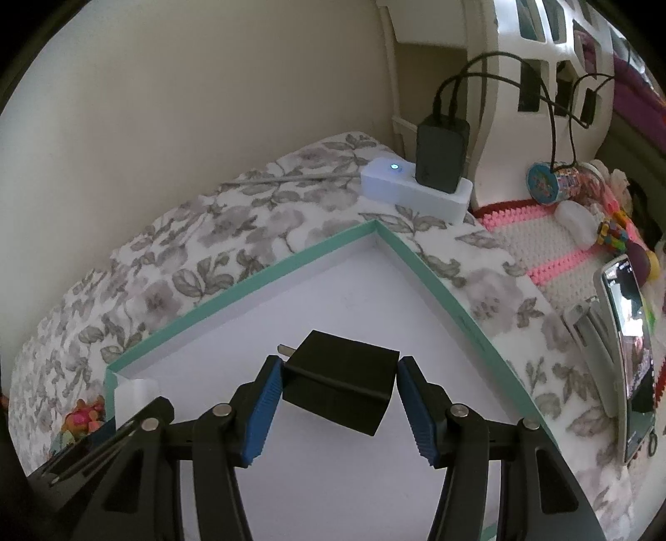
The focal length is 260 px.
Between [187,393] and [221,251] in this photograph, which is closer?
[187,393]

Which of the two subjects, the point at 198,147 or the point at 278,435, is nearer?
the point at 278,435

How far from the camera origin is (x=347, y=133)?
0.372 m

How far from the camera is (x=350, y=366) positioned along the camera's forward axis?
113 mm

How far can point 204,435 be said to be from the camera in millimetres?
60

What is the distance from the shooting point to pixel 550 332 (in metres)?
0.152

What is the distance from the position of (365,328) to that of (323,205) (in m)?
0.155

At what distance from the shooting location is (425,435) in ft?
0.237

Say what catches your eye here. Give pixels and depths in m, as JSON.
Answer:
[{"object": "black plug adapter", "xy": [339, 389], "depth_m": 0.104}, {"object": "white power strip", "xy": [416, 189], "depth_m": 0.225}, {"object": "black charger", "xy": [441, 153], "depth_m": 0.181}]

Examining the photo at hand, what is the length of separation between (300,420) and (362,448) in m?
0.044

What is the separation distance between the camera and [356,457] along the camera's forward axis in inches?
5.27

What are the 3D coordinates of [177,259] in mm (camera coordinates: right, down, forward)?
(-197, -43, 270)

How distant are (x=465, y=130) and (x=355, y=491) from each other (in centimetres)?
27.6

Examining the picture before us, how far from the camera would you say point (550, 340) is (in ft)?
0.489

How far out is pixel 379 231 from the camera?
0.667 ft

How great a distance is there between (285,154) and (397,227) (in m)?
0.285

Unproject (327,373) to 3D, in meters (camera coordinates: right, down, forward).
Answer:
(-0.005, 0.035, 0.108)

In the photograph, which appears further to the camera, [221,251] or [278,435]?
[221,251]
